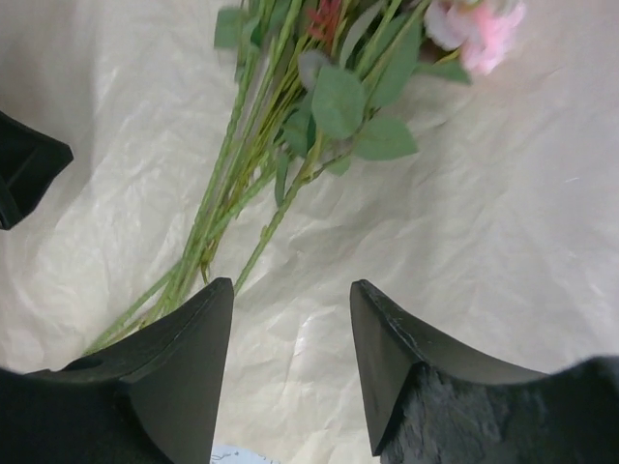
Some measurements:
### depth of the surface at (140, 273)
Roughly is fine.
about 13 inches

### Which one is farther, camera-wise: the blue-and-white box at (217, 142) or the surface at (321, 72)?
not found

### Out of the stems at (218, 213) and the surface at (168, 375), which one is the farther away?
the stems at (218, 213)

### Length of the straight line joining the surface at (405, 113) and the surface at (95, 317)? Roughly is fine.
about 11 inches

